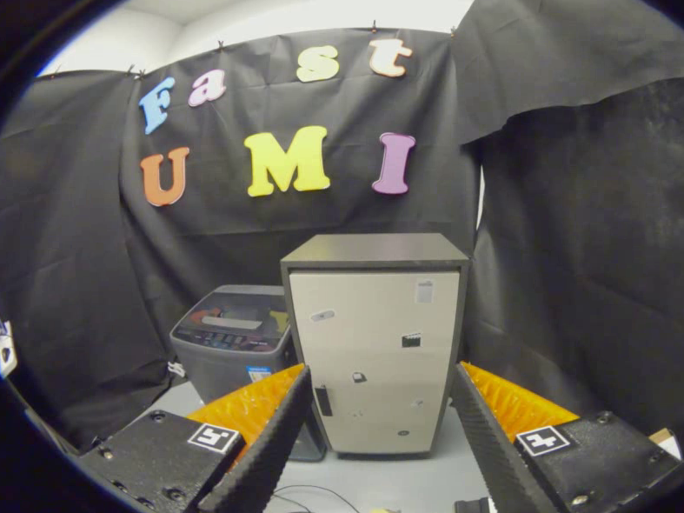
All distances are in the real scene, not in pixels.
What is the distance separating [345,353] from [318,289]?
7.35 inches

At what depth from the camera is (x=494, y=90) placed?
612 mm

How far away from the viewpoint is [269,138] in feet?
3.47

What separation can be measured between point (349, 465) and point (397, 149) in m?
1.39

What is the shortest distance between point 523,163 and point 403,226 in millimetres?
576

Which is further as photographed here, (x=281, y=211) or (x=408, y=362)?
(x=281, y=211)

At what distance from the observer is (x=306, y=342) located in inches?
23.56

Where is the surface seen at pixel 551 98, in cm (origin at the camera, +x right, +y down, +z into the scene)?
(44.0, -41.6, 38.7)

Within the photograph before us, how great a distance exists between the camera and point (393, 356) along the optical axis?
0.59 meters

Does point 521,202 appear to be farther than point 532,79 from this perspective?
Yes

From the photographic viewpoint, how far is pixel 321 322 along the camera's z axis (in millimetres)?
583

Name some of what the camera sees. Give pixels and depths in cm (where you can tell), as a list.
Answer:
- cabinet (375,353): 59.5 cm
- washing machine (234,343)

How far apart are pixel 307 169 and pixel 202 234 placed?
0.61 m

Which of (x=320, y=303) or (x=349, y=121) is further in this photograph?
(x=349, y=121)

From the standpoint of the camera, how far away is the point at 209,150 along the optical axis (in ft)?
3.62

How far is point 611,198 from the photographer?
346mm

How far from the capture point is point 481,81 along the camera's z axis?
2.200ft

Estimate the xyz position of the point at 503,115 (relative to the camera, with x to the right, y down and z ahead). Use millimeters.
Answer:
(440, -476, 604)
